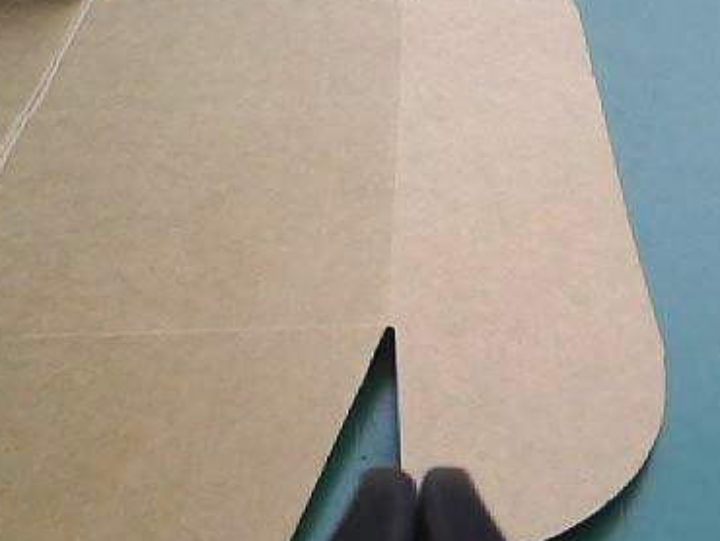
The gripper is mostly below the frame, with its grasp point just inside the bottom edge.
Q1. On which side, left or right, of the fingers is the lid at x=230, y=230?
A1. left

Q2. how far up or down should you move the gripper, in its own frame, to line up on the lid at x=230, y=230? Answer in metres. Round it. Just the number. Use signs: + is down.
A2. 0.05

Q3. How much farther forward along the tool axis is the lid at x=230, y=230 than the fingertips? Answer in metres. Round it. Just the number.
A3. 0.28

